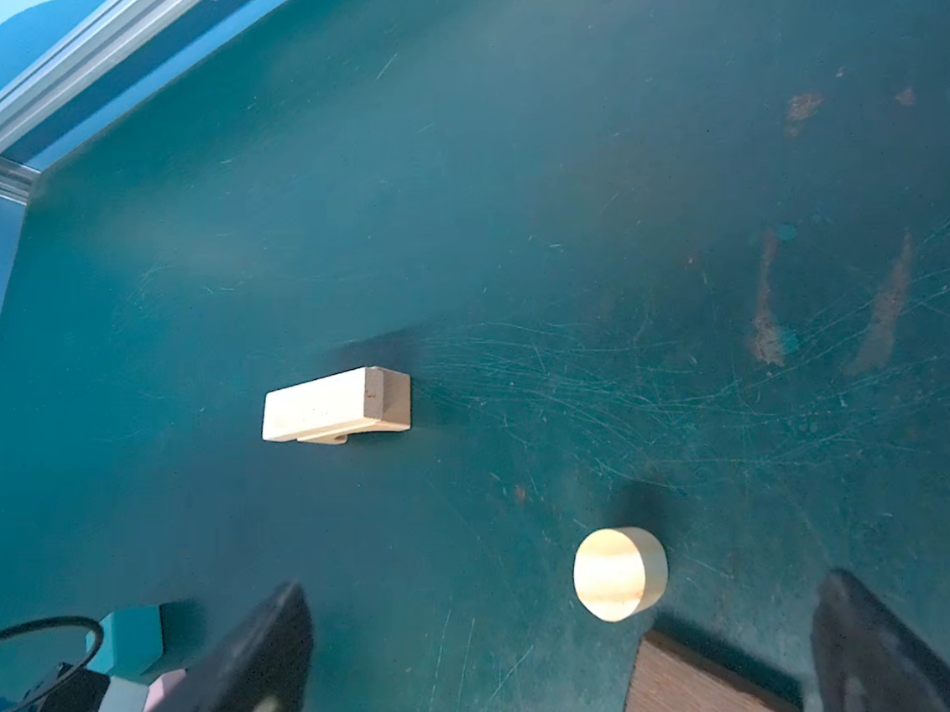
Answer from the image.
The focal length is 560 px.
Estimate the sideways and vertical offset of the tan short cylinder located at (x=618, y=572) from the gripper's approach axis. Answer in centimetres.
It's 3.0 centimetres to the right and 10.4 centimetres down.

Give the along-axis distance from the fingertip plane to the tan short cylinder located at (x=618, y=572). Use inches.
Looks like 3.4 inches.

